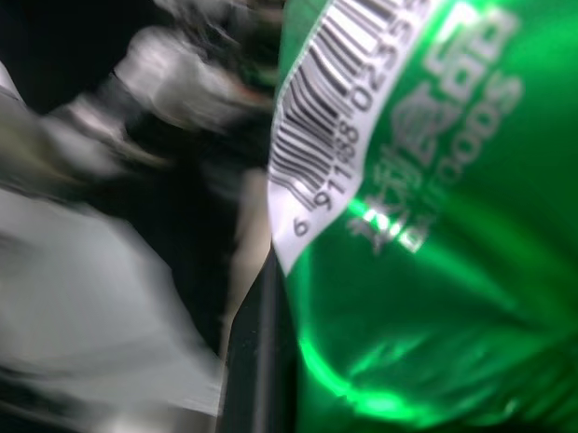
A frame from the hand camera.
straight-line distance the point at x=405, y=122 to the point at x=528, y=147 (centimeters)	2
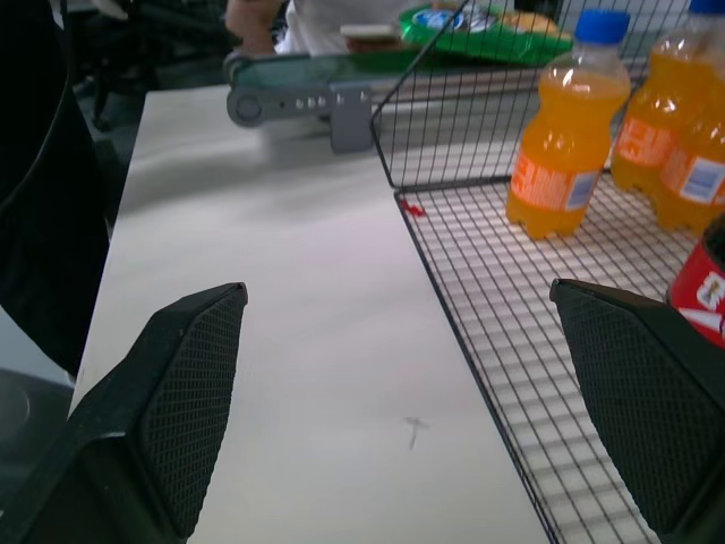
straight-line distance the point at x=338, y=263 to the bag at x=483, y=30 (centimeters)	31
